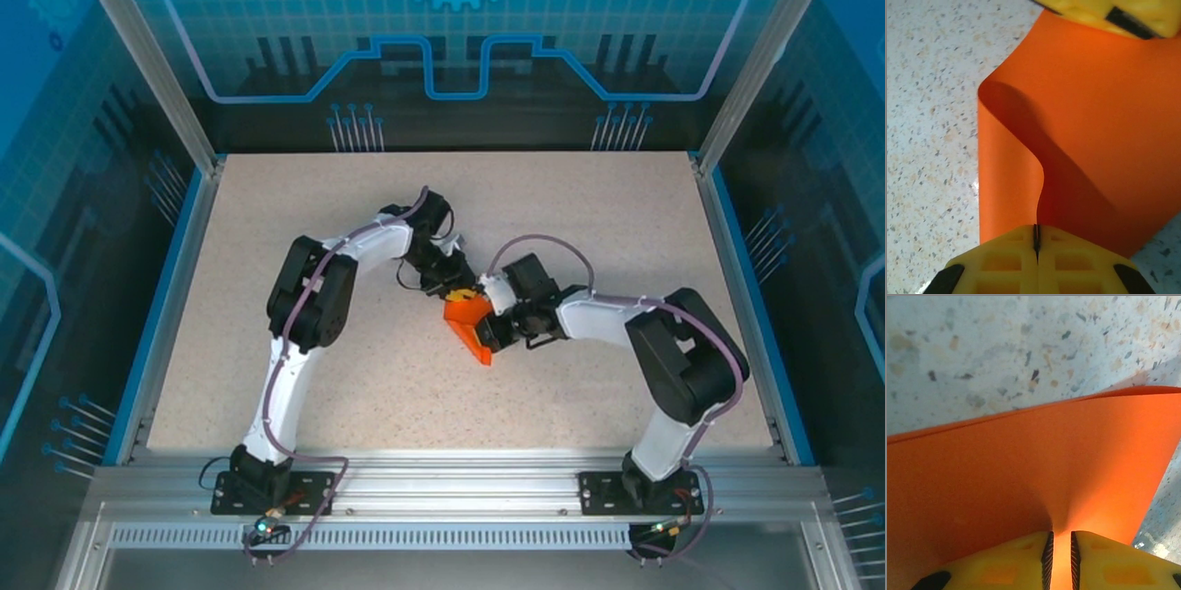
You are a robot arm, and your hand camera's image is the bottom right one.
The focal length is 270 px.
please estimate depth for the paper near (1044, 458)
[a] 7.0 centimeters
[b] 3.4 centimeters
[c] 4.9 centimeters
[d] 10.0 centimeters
[a] 7.0 centimeters
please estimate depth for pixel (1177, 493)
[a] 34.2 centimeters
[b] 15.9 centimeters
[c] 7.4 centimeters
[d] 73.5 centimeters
[b] 15.9 centimeters
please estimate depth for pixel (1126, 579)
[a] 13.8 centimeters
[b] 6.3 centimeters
[b] 6.3 centimeters
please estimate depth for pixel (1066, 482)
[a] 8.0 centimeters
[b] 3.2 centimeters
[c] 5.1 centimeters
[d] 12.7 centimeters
[a] 8.0 centimeters
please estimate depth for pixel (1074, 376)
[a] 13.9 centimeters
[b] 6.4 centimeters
[b] 6.4 centimeters
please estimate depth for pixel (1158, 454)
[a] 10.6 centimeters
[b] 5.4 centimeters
[a] 10.6 centimeters
